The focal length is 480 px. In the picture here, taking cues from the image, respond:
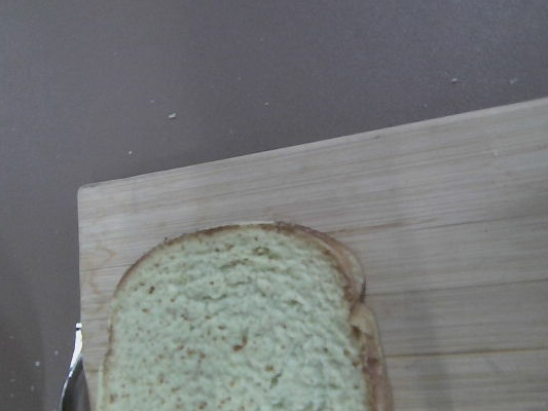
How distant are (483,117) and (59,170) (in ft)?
0.70

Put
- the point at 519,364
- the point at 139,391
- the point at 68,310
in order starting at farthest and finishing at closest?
the point at 68,310 → the point at 139,391 → the point at 519,364

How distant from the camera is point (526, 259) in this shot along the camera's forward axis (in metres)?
0.17

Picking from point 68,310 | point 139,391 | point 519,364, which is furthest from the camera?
point 68,310

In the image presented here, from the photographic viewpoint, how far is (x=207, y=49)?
0.793ft

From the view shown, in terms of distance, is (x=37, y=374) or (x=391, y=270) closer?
(x=391, y=270)

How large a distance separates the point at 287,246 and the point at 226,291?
0.096 ft

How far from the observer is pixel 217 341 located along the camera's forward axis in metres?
0.18

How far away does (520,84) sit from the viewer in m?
0.19

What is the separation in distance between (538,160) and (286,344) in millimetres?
113

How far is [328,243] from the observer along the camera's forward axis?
0.570 feet

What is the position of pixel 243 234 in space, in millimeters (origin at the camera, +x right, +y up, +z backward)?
(-12, -11, -180)

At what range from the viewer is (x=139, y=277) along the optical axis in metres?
0.19

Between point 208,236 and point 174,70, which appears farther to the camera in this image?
point 174,70

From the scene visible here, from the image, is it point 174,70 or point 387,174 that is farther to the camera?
point 174,70

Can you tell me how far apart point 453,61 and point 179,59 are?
0.13 m

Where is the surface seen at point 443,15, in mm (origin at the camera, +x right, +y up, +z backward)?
(73, 82, -204)

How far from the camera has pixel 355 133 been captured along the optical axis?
20.8cm

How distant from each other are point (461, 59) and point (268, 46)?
88mm

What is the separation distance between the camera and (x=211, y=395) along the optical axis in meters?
0.17

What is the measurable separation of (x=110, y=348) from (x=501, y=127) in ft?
0.58

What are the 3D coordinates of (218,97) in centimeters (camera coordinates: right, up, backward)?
(-2.7, 5.3, -23.5)

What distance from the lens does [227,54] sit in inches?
9.34
